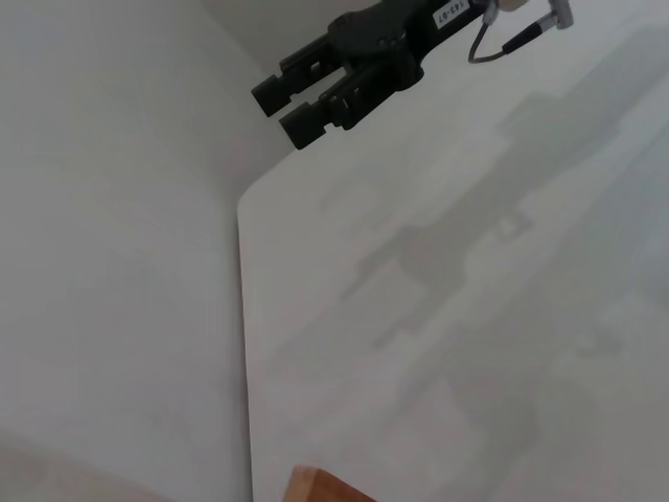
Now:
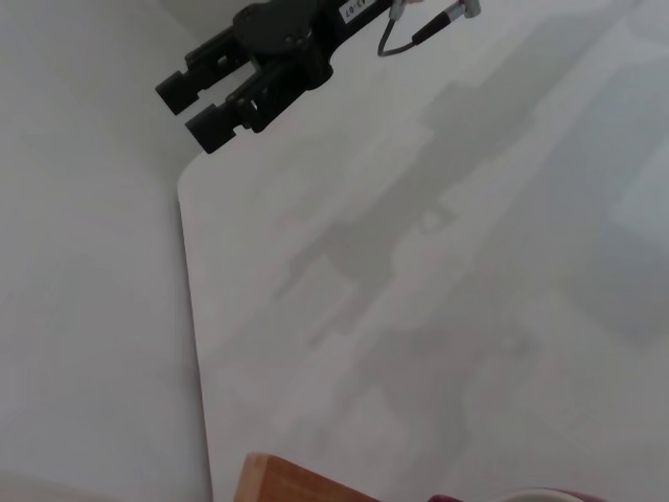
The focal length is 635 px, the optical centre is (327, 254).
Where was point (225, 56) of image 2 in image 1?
[318, 62]
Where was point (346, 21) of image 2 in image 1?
[439, 26]
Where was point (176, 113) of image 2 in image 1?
[268, 114]
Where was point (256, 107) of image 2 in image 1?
[347, 106]
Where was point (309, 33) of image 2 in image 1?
[403, 35]
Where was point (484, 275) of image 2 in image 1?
[561, 285]
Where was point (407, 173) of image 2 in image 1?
[482, 181]
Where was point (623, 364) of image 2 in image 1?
out of view
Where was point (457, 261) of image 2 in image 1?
[532, 270]
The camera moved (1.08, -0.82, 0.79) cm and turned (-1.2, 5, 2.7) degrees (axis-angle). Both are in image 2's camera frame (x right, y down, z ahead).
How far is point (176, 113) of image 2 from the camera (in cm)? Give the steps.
Match in image 1: (268, 114)
Lens distortion: small
With the camera's turn undone = (268, 114) rotated by (1.2, -5, -2.7) degrees = (204, 102)
Shift in x = 204 - 176 = 28 px
Pixels from centre = 204 - 327 = -123 px
Depth = (focal length * move right - pixels from centre * move ahead) / shift = (635 * 1.08 - (-123) * 0.79) / 28 = (685.8 - (-97.17)) / 28 = 782.97 / 28 = 28.0 cm
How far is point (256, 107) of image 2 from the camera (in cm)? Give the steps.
Match in image 1: (347, 106)
Lens distortion: small
With the camera's turn undone = (347, 106) rotated by (1.2, -5, -2.7) degrees = (284, 92)
Shift in x = 284 - 256 = 28 px
Pixels from centre = 284 - 327 = -43 px
Depth = (focal length * move right - pixels from centre * move ahead) / shift = (635 * 1.08 - (-43) * 0.79) / 28 = (685.8 - (-33.97)) / 28 = 719.77 / 28 = 25.7 cm
